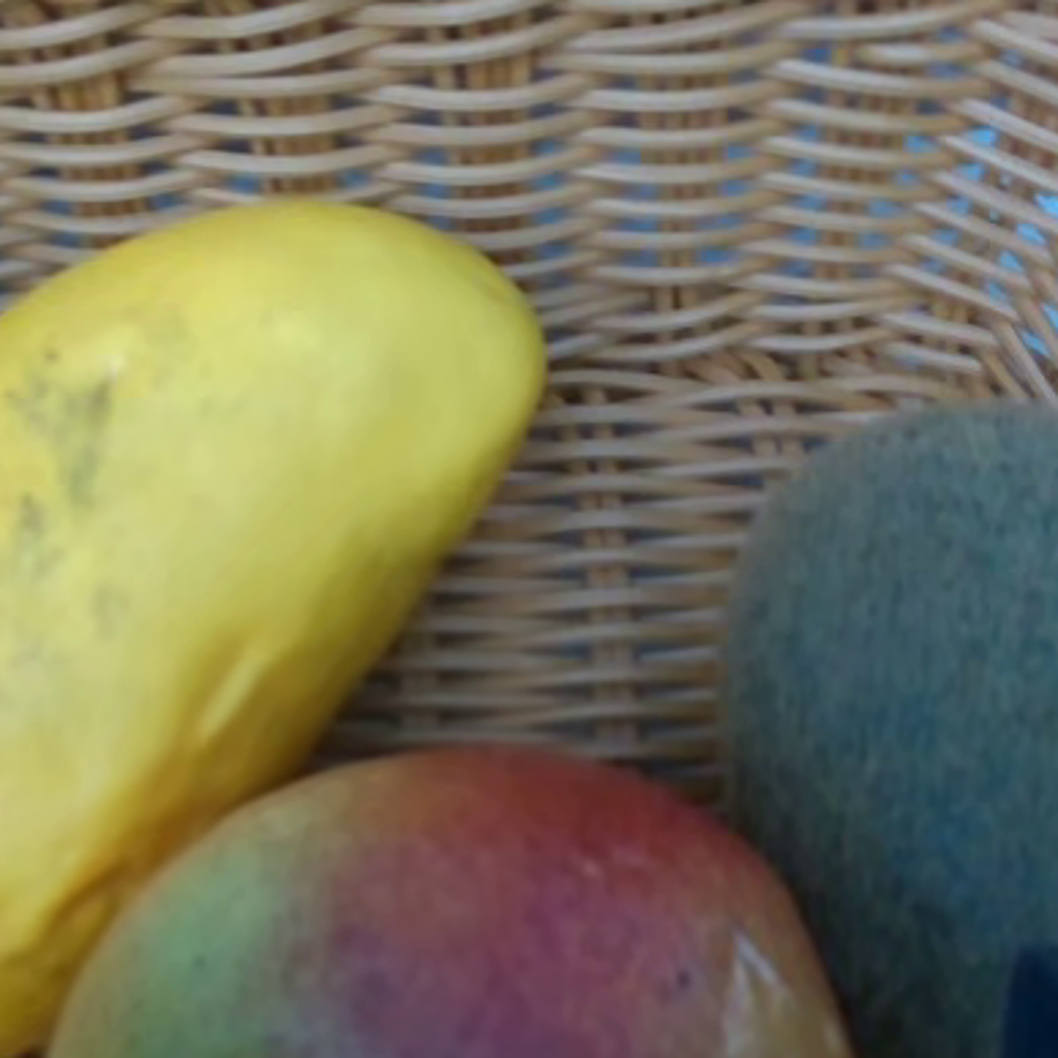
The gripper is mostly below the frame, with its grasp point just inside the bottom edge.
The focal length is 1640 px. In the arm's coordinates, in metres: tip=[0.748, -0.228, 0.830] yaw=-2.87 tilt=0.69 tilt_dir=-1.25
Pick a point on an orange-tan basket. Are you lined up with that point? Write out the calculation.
Orange-tan basket: at (800, 200)
Spot straight below the gripper: (440, 1055)
Error right in the image ~ 0.045 m
Error up in the image ~ 0.104 m
Image right, in the arm's axes = (cos(yaw), sin(yaw)) = (cos(-2.87), sin(-2.87)) = (-0.963, -0.268)
Image up, in the arm's axes = (-sin(yaw), cos(yaw)) = (0.268, -0.963)
Move = error right * image right + error up * image up = 0.045 * (-0.963, -0.268) + 0.104 * (0.268, -0.963) = (-0.015, -0.112) m
Goal = tip + move = (0.748, -0.228) + (-0.015, -0.112) = (0.733, -0.340) m
Distance to move = sqrt((-0.015)**2 + (-0.112)**2) = 0.113 m
Lined up (within 0.02 m)? 0.113 >= 0.02, so no
